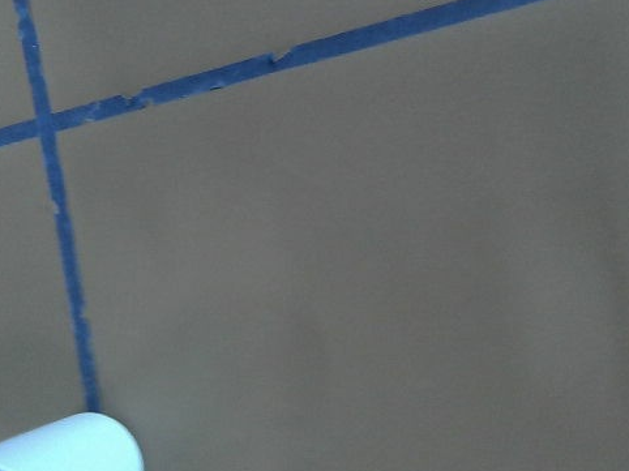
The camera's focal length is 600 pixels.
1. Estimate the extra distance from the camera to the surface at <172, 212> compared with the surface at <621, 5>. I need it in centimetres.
4.8 cm
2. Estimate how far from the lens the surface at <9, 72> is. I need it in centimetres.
31.3 cm
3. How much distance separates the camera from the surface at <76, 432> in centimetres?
28.7 cm
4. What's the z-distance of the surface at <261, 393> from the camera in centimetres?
29.8 cm
